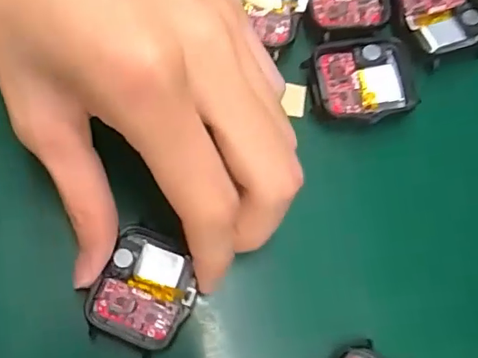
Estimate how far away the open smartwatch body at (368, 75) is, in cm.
21.9
